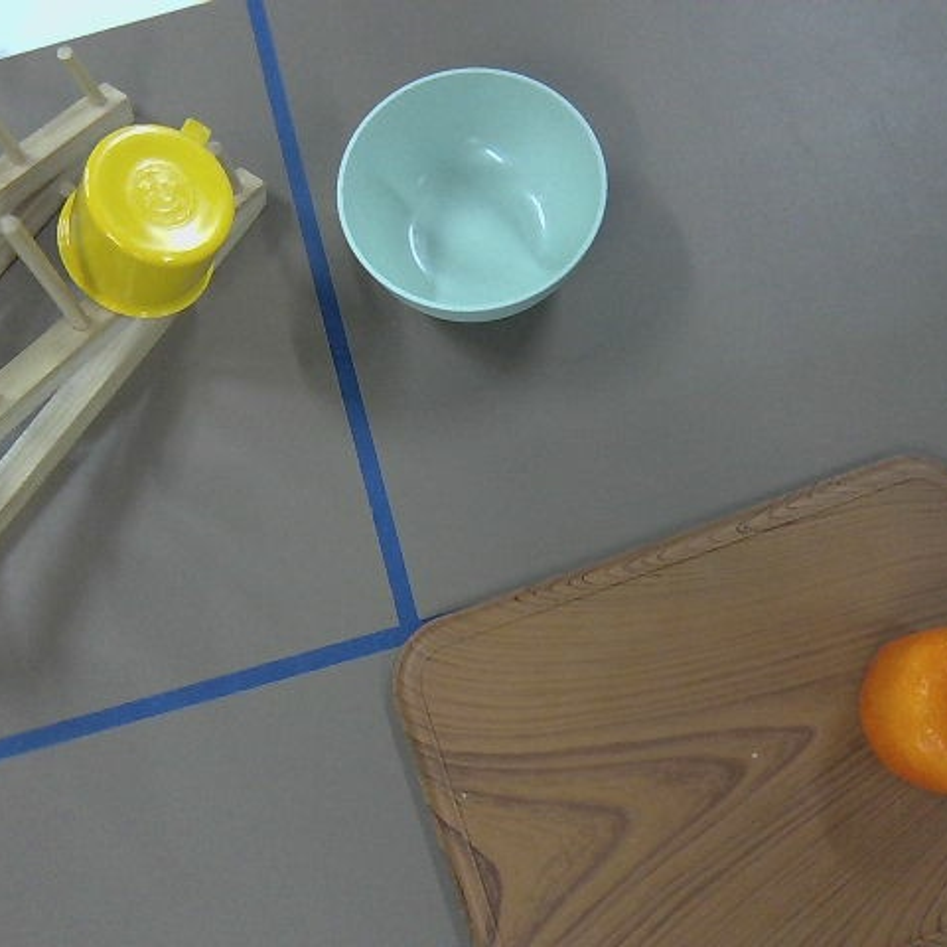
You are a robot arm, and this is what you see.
**Actual length of the yellow cup at (145, 221), please.**
approximately 10 centimetres

**At what distance from the camera does the yellow cup at (145, 221) appear?**
approximately 41 centimetres

